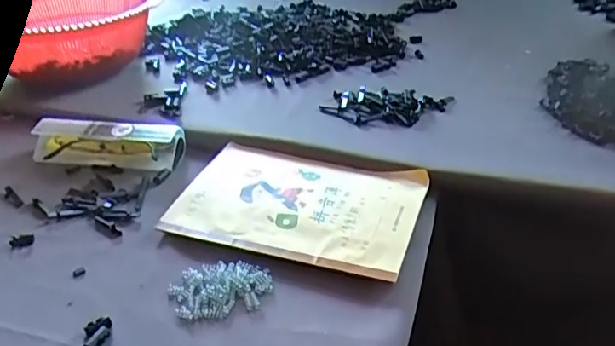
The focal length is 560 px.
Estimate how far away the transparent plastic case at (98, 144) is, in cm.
56.8
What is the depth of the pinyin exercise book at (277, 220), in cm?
49.2
